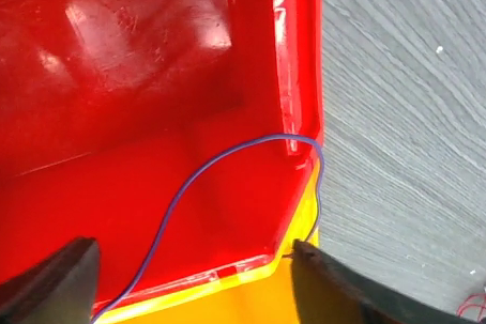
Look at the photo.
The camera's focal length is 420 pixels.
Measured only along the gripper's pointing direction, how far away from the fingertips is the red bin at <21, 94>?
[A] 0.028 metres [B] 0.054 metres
B
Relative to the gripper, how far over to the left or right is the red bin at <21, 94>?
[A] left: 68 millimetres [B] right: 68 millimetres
A
